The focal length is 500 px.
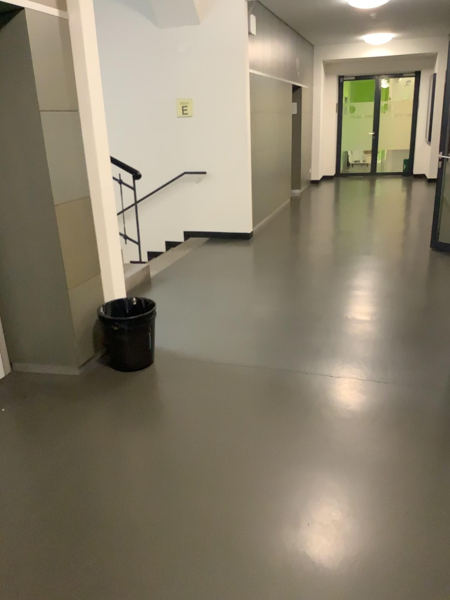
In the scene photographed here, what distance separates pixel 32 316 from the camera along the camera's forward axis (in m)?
3.13

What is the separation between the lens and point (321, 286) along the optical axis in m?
4.68

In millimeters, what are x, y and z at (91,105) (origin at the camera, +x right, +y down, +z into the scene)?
(-805, -1141, 3055)

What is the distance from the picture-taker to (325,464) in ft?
7.50

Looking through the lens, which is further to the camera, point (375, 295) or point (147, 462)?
point (375, 295)

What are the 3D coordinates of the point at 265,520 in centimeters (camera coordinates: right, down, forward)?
(16, 89, 198)

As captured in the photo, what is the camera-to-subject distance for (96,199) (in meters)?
3.21

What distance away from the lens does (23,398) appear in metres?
2.98

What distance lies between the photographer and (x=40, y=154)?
8.99ft

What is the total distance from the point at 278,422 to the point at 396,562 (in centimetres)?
96

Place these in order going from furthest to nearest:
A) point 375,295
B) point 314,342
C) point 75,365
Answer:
1. point 375,295
2. point 314,342
3. point 75,365

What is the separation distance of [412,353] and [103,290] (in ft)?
6.89

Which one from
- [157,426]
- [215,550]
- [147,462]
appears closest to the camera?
[215,550]

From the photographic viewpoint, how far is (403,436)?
2465mm

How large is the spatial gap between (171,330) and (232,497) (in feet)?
6.19

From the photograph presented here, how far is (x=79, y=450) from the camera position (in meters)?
2.46

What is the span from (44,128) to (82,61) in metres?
0.54

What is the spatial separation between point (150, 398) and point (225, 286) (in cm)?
206

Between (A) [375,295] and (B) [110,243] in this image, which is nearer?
(B) [110,243]

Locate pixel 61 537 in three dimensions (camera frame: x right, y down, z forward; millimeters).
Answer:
(-630, 939, 1942)

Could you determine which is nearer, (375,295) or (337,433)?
(337,433)

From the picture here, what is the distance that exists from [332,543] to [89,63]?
9.25 feet

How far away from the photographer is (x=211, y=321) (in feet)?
13.1
